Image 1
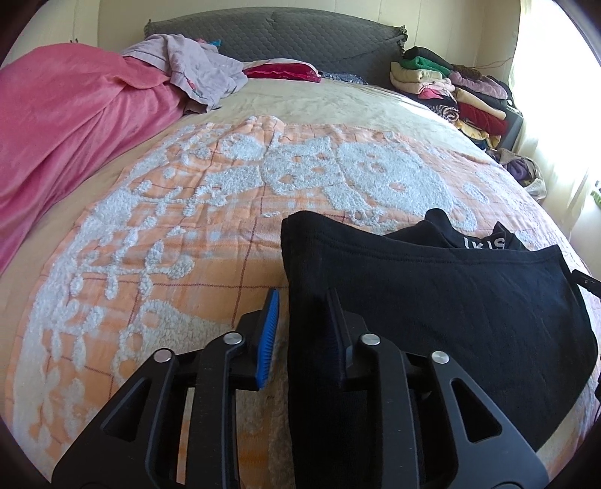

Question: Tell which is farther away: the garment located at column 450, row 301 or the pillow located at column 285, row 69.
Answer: The pillow

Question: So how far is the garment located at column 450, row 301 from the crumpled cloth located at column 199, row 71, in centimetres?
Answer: About 80.1 cm

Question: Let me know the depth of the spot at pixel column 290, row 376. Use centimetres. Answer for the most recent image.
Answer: About 9.6 cm

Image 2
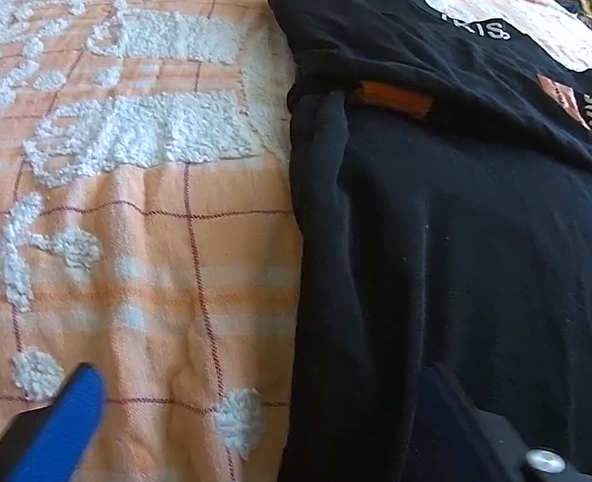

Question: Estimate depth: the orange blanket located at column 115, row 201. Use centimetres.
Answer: About 16.3 cm

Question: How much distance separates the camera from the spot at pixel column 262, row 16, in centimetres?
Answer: About 31.1 cm

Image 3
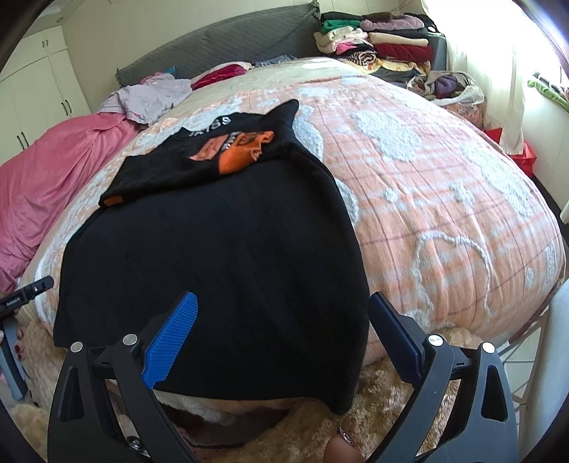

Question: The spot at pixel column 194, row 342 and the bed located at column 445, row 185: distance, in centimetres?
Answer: About 28.5 cm

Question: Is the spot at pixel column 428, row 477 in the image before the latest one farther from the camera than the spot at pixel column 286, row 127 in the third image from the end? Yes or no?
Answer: No

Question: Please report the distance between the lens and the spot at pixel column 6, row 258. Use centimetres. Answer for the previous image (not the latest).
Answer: About 14.1 cm

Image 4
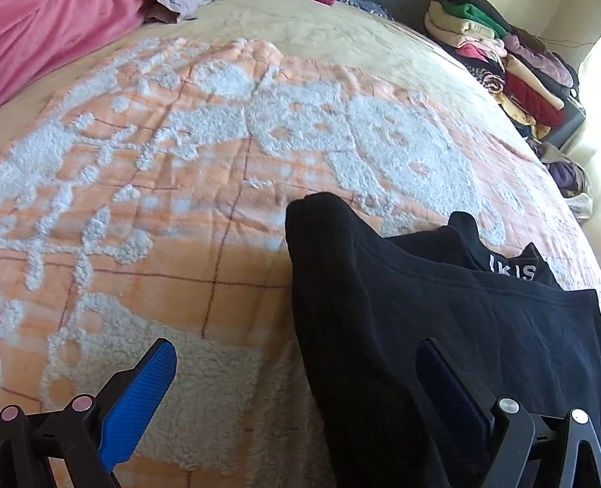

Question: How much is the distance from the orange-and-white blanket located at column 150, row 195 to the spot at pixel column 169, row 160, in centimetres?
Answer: About 4.2 cm

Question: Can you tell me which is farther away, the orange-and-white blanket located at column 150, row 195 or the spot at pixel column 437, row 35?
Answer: The spot at pixel column 437, row 35

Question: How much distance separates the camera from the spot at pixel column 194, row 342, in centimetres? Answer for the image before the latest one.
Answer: About 14.8 cm

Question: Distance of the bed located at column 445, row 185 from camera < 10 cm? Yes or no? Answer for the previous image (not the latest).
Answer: No

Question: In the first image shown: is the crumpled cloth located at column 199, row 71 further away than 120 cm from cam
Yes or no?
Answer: No

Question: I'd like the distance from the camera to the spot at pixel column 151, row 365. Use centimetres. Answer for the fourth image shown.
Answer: About 8.6 cm

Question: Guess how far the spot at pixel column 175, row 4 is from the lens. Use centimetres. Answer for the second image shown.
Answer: About 29.7 cm

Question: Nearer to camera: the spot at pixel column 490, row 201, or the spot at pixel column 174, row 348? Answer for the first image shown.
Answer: The spot at pixel column 174, row 348

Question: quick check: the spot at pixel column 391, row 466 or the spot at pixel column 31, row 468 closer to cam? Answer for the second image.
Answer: The spot at pixel column 31, row 468

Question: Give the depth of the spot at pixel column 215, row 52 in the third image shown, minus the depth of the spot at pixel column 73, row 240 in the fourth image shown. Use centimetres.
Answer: 130.2 cm

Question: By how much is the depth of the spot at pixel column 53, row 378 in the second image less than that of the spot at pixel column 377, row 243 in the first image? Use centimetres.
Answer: 2.8 cm

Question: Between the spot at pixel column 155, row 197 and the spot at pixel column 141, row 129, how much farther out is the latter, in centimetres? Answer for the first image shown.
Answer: About 13.9 cm

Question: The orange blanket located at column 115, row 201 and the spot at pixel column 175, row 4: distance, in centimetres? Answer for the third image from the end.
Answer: About 21.6 cm

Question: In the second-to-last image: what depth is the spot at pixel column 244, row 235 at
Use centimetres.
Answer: About 18.8 cm

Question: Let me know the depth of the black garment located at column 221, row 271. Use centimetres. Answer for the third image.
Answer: About 17.4 cm

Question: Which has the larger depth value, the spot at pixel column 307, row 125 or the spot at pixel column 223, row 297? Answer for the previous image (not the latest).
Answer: The spot at pixel column 307, row 125

